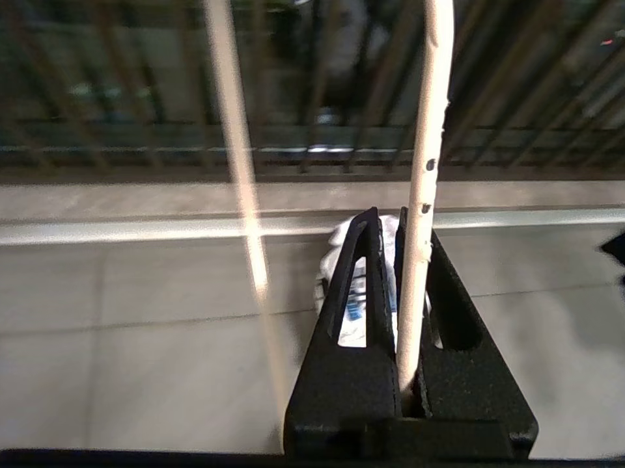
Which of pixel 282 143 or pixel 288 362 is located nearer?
pixel 282 143

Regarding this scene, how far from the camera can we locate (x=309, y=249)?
57.45 inches

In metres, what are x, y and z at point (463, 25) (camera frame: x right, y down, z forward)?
(0.284, -0.390, 0.770)

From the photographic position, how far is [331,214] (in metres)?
1.251

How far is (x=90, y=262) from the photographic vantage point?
136.9 centimetres

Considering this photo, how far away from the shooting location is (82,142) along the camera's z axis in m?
1.039

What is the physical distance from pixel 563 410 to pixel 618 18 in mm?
1198

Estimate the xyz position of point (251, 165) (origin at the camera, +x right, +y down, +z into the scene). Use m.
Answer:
(-0.160, -0.187, 1.173)

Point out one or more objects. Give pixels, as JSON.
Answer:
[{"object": "hanger", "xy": [424, 182]}]

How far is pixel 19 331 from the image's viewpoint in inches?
50.81

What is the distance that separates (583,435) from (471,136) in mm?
1076

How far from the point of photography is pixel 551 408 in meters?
1.345

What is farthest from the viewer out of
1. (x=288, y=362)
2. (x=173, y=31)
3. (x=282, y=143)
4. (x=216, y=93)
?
(x=288, y=362)

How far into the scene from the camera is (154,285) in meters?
1.366

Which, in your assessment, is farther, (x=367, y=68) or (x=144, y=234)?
(x=144, y=234)

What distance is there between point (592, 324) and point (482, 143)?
33.93 inches

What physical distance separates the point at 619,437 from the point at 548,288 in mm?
543

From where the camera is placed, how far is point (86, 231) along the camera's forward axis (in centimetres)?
131.9
